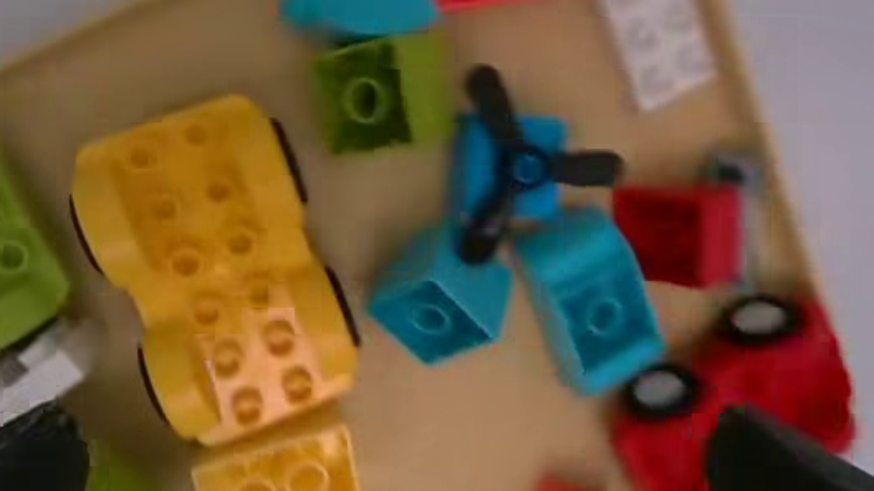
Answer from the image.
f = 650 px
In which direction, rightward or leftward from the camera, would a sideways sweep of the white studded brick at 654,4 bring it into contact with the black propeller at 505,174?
Leftward

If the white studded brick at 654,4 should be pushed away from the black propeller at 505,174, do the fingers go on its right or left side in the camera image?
Left

